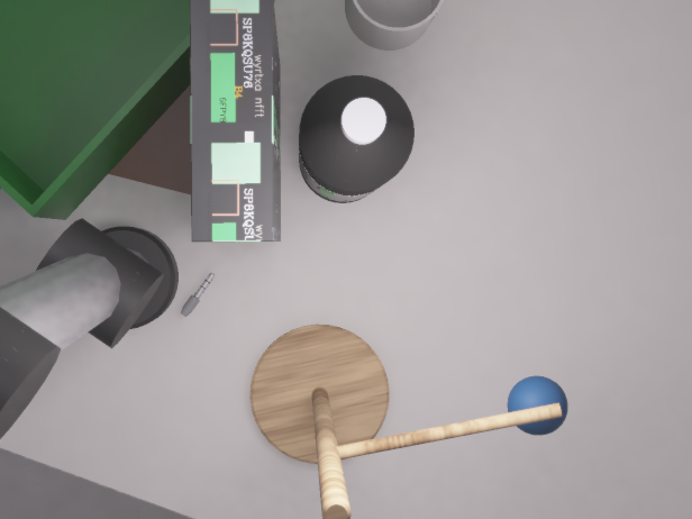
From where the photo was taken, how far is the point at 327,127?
2.260ft

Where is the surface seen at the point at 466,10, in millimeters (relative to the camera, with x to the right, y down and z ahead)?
(121, -249, 964)

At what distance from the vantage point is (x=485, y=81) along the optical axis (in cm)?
96.6

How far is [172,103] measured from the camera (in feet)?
3.117

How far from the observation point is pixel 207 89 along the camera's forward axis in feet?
2.198

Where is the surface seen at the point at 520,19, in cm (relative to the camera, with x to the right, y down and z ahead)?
(17.4, -24.0, 96.7)

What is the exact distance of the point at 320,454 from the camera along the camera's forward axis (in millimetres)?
659

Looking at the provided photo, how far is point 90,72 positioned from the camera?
3.094 ft

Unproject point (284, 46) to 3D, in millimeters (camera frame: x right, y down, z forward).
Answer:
(-61, -213, 956)

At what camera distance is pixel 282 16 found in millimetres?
955

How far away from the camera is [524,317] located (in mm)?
973

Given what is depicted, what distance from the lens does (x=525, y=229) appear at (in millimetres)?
971

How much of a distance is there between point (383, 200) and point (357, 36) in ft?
0.543

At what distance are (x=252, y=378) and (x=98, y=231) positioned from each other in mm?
240

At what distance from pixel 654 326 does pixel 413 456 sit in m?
0.276
